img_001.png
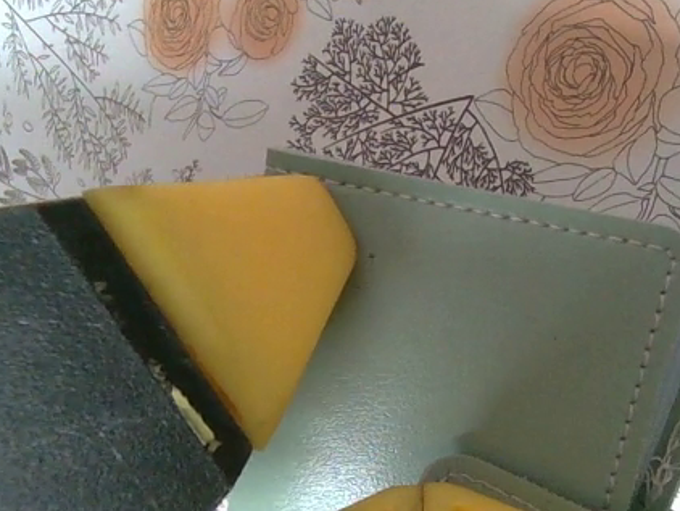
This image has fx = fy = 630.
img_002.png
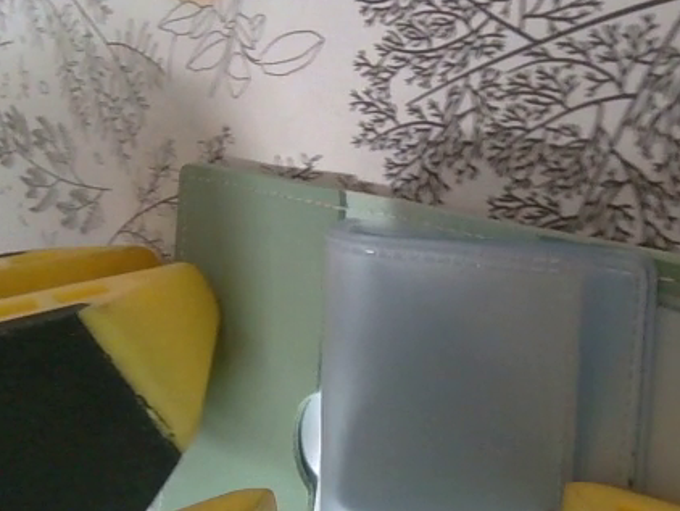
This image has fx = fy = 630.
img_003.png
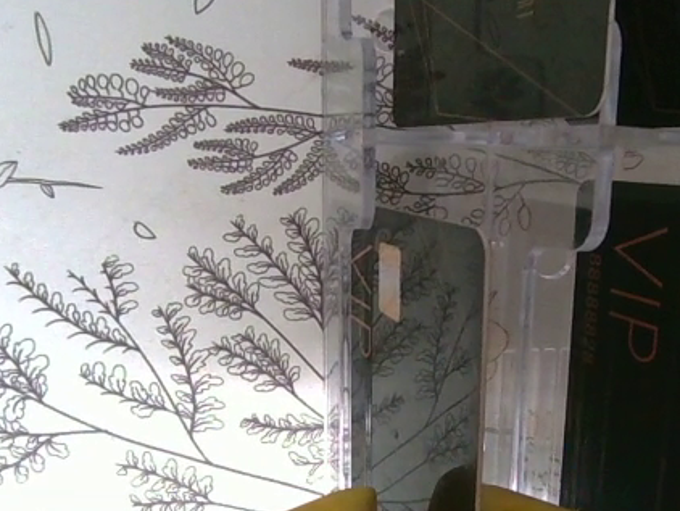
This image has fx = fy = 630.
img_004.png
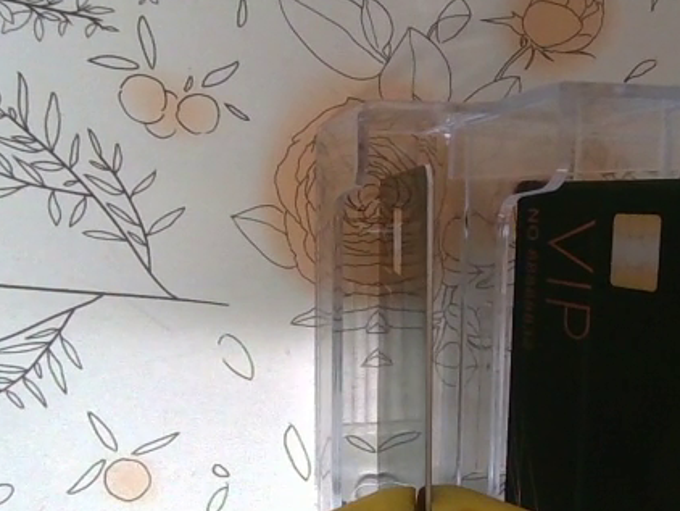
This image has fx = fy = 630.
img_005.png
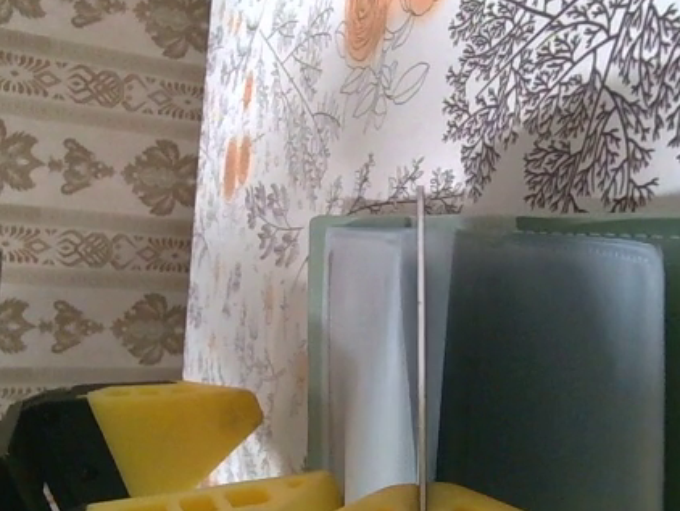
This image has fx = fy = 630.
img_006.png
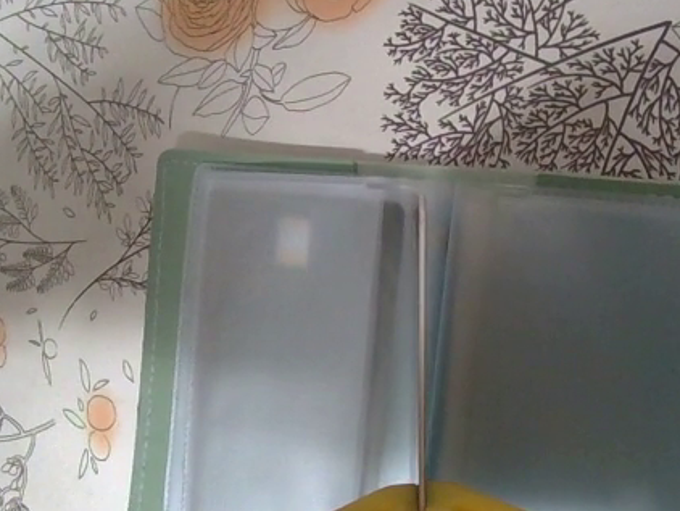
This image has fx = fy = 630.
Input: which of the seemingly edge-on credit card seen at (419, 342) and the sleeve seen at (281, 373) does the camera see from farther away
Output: the sleeve
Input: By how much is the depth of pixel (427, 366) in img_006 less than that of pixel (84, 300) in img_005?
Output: 0.455 m
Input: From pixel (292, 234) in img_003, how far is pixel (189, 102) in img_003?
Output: ~0.030 m
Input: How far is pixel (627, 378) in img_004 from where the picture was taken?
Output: ~0.089 m
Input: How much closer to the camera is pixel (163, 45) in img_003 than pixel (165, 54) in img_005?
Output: 0.473 m
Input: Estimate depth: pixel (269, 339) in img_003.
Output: ~0.123 m
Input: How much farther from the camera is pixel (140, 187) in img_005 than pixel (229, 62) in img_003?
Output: 0.479 m
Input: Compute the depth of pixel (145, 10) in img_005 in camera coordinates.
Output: ~0.579 m
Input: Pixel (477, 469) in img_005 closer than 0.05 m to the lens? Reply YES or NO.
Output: NO
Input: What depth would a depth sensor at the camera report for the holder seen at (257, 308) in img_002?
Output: ~0.147 m
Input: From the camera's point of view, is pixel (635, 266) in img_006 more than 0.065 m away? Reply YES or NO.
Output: YES
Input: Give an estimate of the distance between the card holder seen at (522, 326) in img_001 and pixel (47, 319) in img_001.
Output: ~0.060 m
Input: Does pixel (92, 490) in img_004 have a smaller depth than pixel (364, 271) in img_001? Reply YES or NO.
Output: NO
